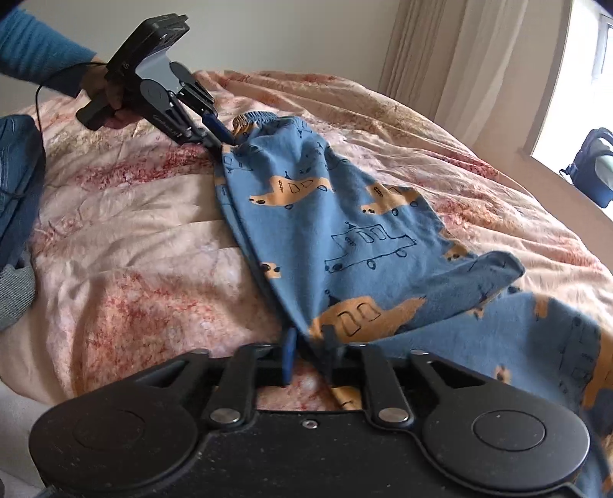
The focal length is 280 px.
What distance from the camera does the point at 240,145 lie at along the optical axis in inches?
12.56

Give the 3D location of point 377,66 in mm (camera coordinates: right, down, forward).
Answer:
(554, -1607, 1911)

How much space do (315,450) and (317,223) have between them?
0.684ft

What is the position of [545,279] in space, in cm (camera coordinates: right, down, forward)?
(27.5, 2.0, 25.1)

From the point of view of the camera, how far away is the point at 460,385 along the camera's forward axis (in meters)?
0.070

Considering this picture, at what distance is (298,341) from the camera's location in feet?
0.523

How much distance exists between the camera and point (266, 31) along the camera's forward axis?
1.505 metres

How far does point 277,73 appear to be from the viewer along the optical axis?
77.5cm

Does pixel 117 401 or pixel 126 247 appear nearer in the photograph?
pixel 117 401

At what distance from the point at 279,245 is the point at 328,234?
4.4 centimetres

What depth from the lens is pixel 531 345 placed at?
16.4 cm

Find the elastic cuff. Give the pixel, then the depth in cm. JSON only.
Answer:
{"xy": [255, 117], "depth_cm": 36.3}

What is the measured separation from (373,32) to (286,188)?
229.0 centimetres

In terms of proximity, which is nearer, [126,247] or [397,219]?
[126,247]

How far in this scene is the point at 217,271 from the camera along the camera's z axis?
188 mm

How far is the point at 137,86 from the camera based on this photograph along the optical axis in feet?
0.682

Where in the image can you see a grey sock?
[13,299]

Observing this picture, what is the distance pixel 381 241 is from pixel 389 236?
0.045ft

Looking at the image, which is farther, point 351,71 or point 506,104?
point 351,71
